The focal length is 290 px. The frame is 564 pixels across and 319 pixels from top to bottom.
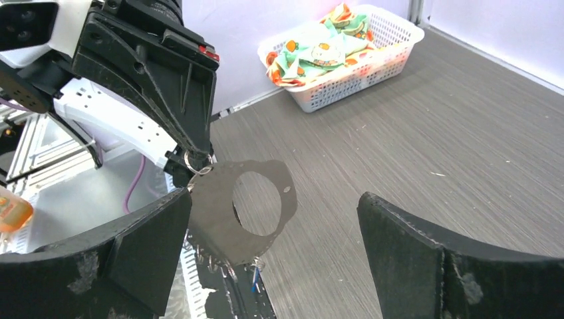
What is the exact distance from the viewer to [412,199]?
516 mm

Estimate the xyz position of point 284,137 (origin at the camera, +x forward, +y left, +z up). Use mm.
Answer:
(683, -14, 59)

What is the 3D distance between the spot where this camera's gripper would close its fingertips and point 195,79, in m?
0.15

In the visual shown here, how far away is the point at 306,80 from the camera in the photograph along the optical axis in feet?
2.08

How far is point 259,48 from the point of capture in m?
0.78

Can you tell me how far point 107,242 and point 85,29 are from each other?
0.617 feet

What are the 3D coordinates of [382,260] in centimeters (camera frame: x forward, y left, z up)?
(11.6, -4.2, -3.9)

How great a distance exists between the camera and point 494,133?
567 millimetres

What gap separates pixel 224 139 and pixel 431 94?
0.51 metres

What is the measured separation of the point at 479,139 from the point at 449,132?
5.5cm

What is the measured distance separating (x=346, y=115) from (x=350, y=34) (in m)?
0.26

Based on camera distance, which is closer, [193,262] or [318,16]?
[193,262]

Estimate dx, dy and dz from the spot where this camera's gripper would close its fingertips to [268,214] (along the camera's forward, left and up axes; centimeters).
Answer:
(41.1, 1.7, -8.3)

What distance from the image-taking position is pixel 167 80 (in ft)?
0.77

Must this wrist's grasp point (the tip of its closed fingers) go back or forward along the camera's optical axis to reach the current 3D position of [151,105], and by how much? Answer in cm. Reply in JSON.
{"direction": "forward", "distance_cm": 8.2}

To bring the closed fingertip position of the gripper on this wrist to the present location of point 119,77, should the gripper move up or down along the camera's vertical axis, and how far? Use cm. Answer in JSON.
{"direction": "up", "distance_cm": 8.6}

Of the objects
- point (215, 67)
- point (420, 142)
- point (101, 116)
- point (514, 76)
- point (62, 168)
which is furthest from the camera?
point (62, 168)

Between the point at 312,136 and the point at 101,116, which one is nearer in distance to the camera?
the point at 101,116

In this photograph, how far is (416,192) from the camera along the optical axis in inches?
20.59

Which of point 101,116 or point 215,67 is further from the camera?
point 101,116

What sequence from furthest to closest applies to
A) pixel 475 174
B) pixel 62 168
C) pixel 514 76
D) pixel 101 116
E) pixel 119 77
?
pixel 62 168, pixel 514 76, pixel 475 174, pixel 101 116, pixel 119 77

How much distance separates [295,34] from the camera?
784 millimetres

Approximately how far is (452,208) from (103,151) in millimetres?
847

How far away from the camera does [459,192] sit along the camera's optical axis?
19.90 inches

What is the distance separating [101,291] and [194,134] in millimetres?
168

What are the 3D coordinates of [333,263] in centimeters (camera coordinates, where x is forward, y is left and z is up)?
(47.6, -9.1, -16.7)

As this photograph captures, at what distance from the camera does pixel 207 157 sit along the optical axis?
238 mm
